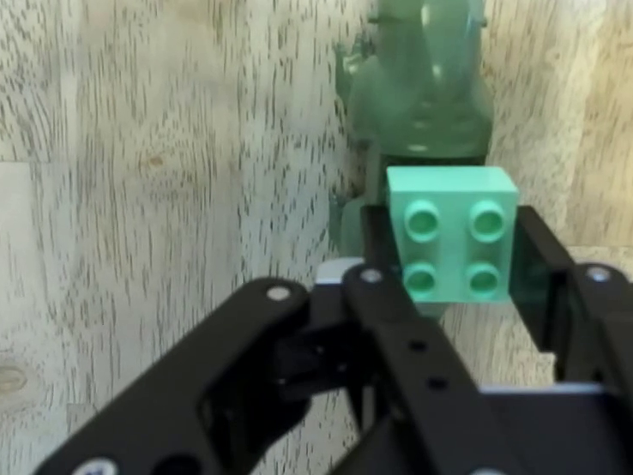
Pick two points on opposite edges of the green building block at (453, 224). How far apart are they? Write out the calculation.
Real size: about 3.6 cm
Opposite edges: (452, 165), (455, 302)
Size in the image = sqrt((455 - 452)^2 + (302 - 165)^2) = 137 px
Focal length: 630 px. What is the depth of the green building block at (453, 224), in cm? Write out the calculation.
Distance = focal length * real size / size in the image = 630 * 3.6 / 137 = 16.6 cm
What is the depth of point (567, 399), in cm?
9.4
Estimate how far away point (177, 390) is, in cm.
9.3
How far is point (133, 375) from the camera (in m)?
0.249
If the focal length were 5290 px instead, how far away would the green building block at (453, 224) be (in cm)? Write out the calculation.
Distance = focal length * real size / size in the image = 5290 * 3.6 / 137 = 139.0 cm
